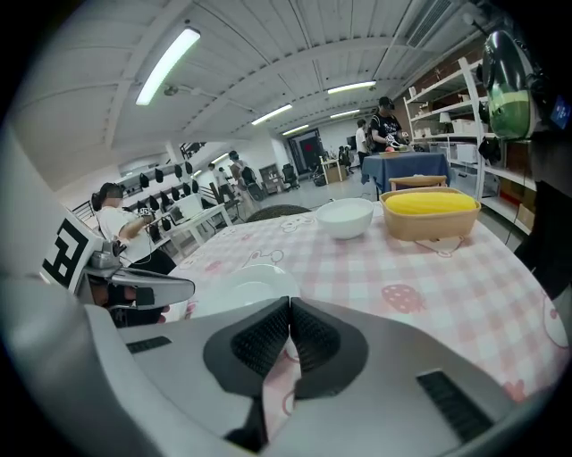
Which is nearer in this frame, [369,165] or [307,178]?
[369,165]

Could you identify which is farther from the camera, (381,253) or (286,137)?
(286,137)

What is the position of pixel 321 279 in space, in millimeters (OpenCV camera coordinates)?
(42, 64, 168)

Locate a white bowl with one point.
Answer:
(346, 217)

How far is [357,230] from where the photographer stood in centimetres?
19.0

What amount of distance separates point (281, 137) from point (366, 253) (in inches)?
254.86

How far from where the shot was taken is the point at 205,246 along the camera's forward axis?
1.353ft

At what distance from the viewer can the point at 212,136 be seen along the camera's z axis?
10.939 ft

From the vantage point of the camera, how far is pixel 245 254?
0.937ft

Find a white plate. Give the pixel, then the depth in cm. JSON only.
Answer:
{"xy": [246, 281], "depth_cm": 20.0}

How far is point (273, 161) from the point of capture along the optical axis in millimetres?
4945

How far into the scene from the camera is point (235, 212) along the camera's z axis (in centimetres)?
276.7

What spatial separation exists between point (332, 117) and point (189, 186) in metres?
5.769

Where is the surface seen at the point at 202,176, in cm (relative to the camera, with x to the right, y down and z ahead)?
(-365.7, -231.3, 490.6)

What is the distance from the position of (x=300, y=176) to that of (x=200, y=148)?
14.198 feet

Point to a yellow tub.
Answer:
(432, 217)

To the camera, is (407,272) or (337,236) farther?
(337,236)

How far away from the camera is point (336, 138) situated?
4.895 metres

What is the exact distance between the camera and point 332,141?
195.99 inches

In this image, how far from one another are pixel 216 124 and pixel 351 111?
493.9 cm
